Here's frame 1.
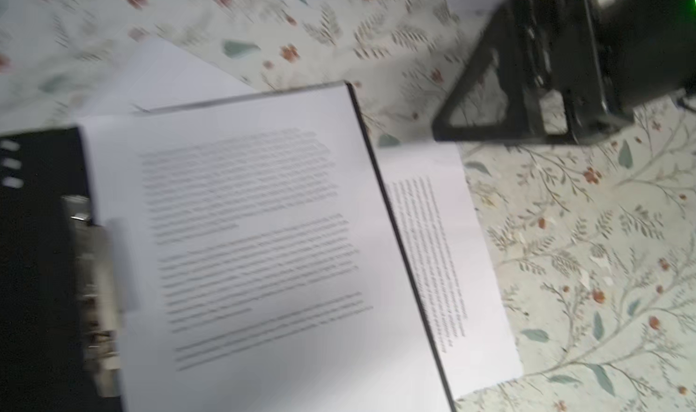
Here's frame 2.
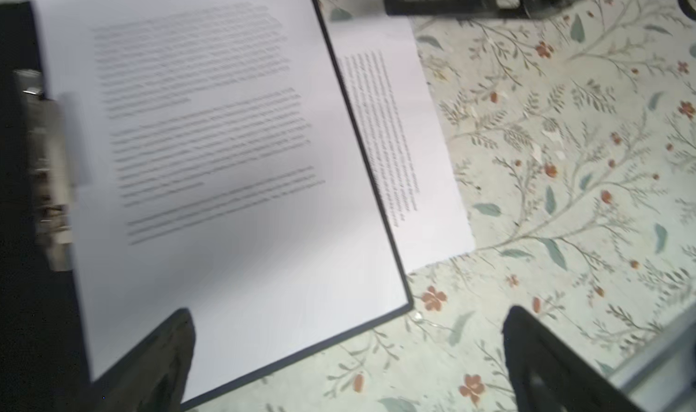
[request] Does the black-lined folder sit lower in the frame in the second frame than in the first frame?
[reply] no
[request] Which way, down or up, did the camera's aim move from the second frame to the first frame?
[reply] up
